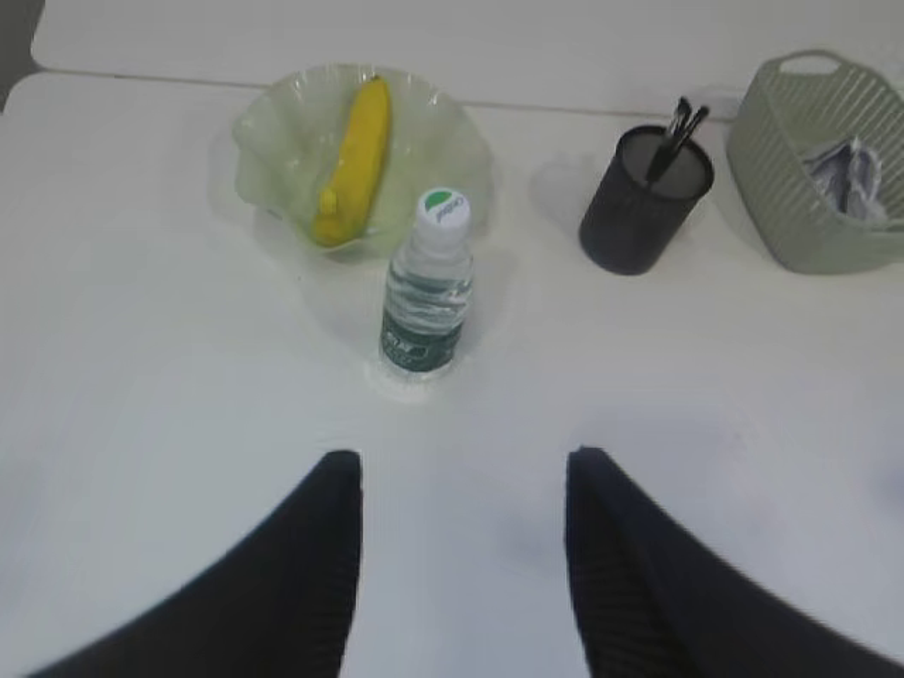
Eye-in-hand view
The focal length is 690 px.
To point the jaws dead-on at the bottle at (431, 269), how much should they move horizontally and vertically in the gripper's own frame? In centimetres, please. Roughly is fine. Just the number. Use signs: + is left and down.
2, 6
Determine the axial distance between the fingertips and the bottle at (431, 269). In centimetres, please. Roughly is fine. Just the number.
32
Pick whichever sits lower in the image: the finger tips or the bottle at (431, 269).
the finger tips
